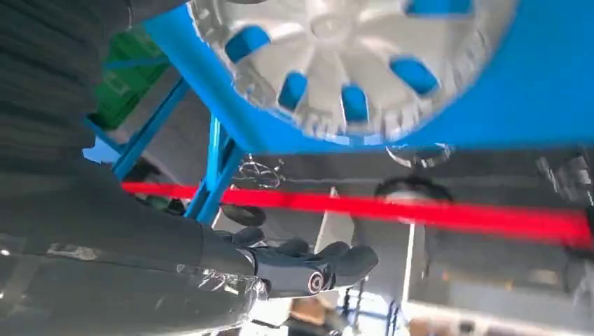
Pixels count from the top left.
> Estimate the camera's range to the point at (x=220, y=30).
41.7 cm
